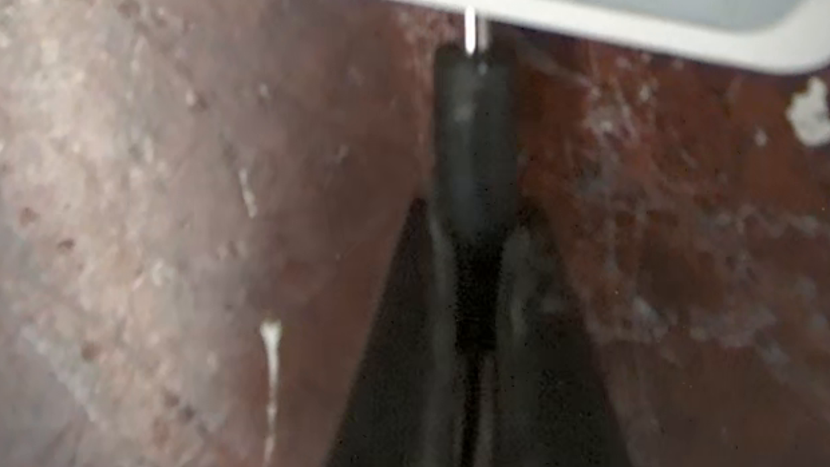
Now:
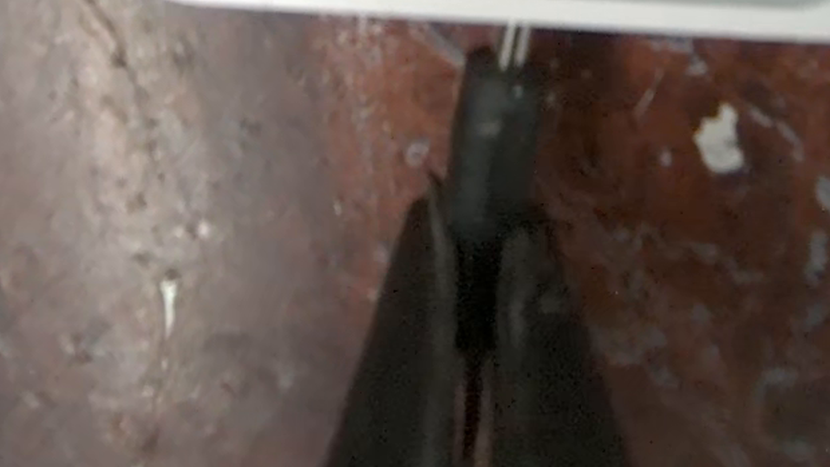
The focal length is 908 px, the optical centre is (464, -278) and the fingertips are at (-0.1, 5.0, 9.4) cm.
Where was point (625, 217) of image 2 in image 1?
[726, 201]
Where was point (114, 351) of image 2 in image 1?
[219, 405]
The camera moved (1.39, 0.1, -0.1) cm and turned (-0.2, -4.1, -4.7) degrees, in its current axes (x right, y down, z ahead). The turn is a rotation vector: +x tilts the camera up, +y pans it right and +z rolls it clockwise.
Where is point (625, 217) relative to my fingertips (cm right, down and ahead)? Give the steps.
Same point in image 1: (726, 201)
Lens distortion: small
Corrected for the turn = (726, 201) rotated by (0.2, 4.1, 4.7) degrees = (756, 230)
Shift in x = 756 - 625 = 131 px
Pixels from centre = 756 - 464 = 292 px
Depth = (focal length · move right - pixels from centre · move ahead) / shift = (908 · 1.39 - 292 · (-0.1)) / 131 = (1262.12 - (-29.2)) / 131 = 1291.32 / 131 = 9.9 cm
Right of the camera ≈ 1.8 cm
Down from the camera ≈ 5.0 cm
Offset = (right, down, depth) - fingertips = (1.8, 5.0, 9.9) - (-0.1, 5.0, 9.4) = (1.9, 0.0, 0.5) cm
Between the fingers? yes
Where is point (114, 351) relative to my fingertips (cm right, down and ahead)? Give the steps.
Same point in image 1: (219, 405)
Lens distortion: small
Corrected for the turn = (219, 405) rotated by (0.2, 4.1, 4.7) degrees = (235, 368)
Shift in x = 235 - 114 = 121 px
Pixels from centre = 235 - 464 = -229 px
Depth = (focal length · move right - pixels from centre · move ahead) / shift = (908 · 1.39 - (-229) · (-0.1)) / 121 = (1262.12 - 22.9) / 121 = 1239.22 / 121 = 10.2 cm
Right of the camera ≈ -3.9 cm
Down from the camera ≈ 6.6 cm
Offset = (right, down, depth) - fingertips = (-3.9, 6.6, 10.2) - (-0.1, 5.0, 9.4) = (-3.8, 1.6, 0.8) cm
Between the fingers? maybe
